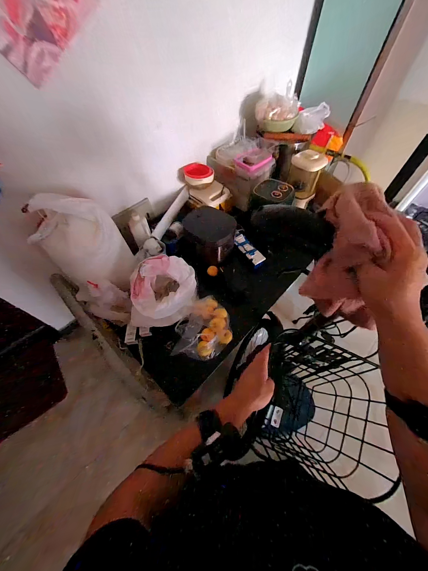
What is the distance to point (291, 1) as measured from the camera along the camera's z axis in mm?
1294

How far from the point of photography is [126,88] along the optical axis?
986 millimetres

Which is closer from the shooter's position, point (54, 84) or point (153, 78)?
point (54, 84)

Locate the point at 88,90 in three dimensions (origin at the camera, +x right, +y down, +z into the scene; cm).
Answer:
(-54.8, -84.9, 88.8)

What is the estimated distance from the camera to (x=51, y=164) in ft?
3.131

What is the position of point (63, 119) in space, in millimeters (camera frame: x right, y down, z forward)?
(-684, -754, 925)

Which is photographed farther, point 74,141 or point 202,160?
point 202,160

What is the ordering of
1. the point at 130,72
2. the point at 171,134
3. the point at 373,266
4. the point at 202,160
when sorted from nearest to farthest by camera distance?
1. the point at 373,266
2. the point at 130,72
3. the point at 171,134
4. the point at 202,160

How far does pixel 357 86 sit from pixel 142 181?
1.696 metres

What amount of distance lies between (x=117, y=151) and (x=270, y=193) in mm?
918

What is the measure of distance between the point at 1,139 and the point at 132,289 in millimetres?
739

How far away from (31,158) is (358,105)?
2113mm

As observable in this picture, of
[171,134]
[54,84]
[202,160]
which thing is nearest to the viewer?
[54,84]

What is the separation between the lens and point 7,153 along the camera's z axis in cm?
80.1

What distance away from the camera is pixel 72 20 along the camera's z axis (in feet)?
2.375

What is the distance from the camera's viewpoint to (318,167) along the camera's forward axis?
1.261 m

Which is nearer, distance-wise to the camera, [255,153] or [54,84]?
[54,84]

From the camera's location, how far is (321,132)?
4.782 feet

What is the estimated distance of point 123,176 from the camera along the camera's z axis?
1.188 meters

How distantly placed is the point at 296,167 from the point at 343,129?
2.564 ft

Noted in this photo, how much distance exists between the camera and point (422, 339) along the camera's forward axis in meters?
0.243

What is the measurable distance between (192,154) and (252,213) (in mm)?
569

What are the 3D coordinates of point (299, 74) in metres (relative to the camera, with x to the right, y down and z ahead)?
(0.687, -1.689, 1.632)
